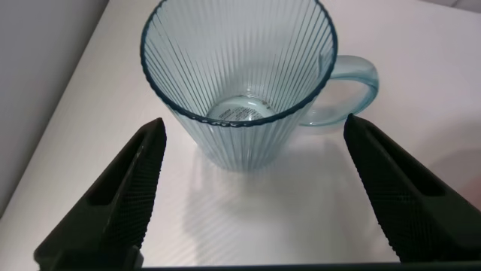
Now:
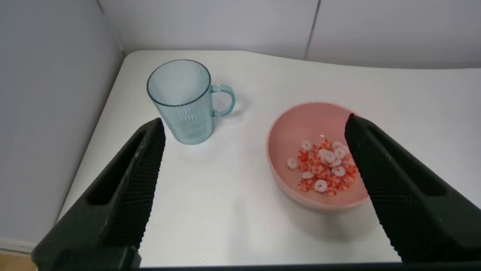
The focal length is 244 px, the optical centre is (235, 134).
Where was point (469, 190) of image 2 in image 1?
out of view
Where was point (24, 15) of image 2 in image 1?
out of view
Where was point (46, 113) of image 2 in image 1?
out of view
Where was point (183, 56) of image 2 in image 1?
out of view
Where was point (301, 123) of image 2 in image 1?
out of view
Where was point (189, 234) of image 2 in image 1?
out of view
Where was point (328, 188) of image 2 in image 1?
out of view
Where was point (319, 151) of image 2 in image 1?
out of view
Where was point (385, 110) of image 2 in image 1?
out of view
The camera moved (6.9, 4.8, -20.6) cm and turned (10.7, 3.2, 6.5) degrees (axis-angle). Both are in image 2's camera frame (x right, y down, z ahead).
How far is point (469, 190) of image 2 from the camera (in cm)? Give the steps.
Match in image 1: out of view, so can't triangulate
Depth ≈ 34.0 cm
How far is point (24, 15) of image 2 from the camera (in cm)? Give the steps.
Match in image 1: out of view, so can't triangulate
Depth ≈ 29.4 cm
